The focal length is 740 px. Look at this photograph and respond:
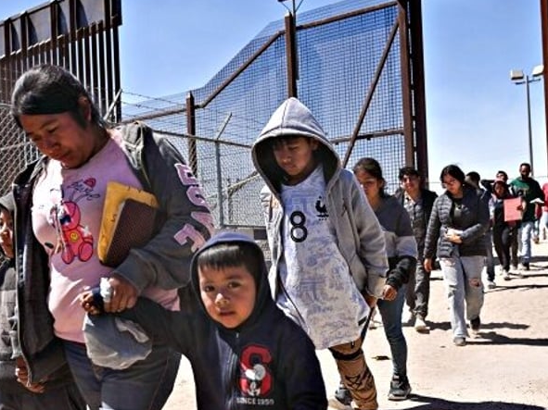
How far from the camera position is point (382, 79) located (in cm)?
1215

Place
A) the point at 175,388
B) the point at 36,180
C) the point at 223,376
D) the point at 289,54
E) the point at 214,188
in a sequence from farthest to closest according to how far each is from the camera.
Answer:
the point at 289,54
the point at 214,188
the point at 175,388
the point at 36,180
the point at 223,376

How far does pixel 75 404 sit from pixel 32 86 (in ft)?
4.06

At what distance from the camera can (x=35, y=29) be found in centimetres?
1695

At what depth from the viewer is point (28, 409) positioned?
2.83 meters

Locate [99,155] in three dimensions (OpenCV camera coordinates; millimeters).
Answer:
(-619, -174, 2665)

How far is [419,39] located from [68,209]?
10353 mm

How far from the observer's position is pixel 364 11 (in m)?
12.3

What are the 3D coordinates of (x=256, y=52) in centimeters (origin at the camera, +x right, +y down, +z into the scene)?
(-30, -267, 1308)

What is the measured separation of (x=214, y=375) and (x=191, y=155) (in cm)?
846

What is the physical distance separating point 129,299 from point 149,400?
410mm

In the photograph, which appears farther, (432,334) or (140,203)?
(432,334)

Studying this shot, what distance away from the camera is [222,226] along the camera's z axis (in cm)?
1029

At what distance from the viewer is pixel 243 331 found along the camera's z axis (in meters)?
2.37

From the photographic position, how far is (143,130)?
2690 mm

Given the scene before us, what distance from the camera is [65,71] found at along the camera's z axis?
104 inches

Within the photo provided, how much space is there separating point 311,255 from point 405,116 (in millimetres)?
8729

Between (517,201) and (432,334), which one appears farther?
(517,201)

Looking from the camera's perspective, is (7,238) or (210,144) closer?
(7,238)

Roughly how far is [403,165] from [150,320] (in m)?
9.88

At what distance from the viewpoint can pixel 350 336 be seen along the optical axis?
11.6ft

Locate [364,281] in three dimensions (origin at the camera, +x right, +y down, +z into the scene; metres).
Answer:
(0.47, 0.40, 3.83)

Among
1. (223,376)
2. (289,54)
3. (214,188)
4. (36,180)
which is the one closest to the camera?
(223,376)
